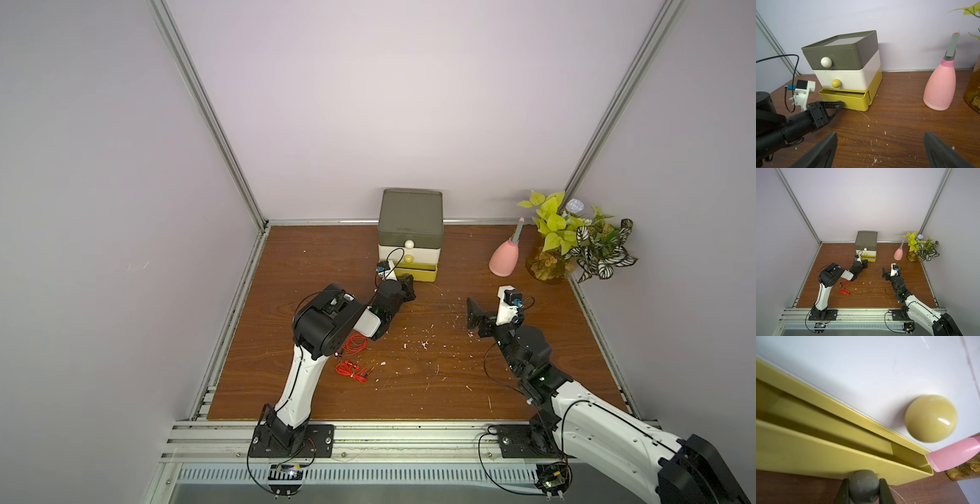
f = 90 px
Could you estimate how much farther the spot at x=882, y=54 is from the camera than the spot at x=892, y=121 (centimetres)? A rough figure will do. Leave out the unit.
22

Tell me whether the spot at x=821, y=115 is closer to the camera than the spot at x=919, y=102.
yes

Tell me how far into the scene the yellow bottom drawer at pixel x=854, y=104 sits, measured from the camera. (Unit: centimetres) A rough figure will do. Leave out the unit.
35

What's the camera depth reading for the spot at x=907, y=102 (centimetres)? A rough figure will do. Leave out the unit.
34

Any idea how far the yellow bottom drawer at pixel x=854, y=104 is from the spot at x=919, y=102 (centimetres)? A rough figure will do. Leave out the unit.
24

Is the spot at x=948, y=20 more distant from the camera than 26cm?
yes

How far is the spot at x=845, y=105 from me, looking through this camera (centimetres)? A rough figure will do. Leave out the unit.
37

